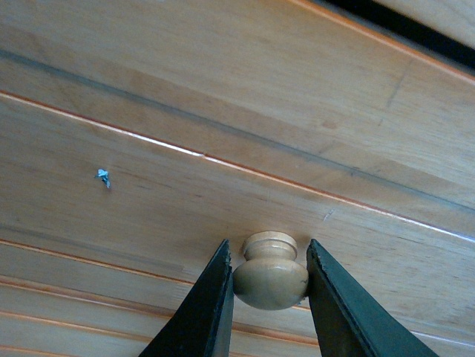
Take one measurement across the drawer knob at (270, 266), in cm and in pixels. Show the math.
True size: about 2.4 cm
Edges: (270, 231), (270, 310)
Size in pixels = 310 - 231 = 79 px
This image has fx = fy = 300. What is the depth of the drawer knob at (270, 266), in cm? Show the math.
Depth = focal length * true size / size in pixels = 300 * 2.4 / 79 = 9.1 cm
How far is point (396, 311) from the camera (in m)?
0.134
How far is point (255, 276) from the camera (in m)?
0.086
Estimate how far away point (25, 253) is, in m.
0.115
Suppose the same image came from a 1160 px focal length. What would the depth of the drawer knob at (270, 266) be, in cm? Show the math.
Depth = focal length * true size / size in pixels = 1160 * 2.4 / 79 = 35.2 cm
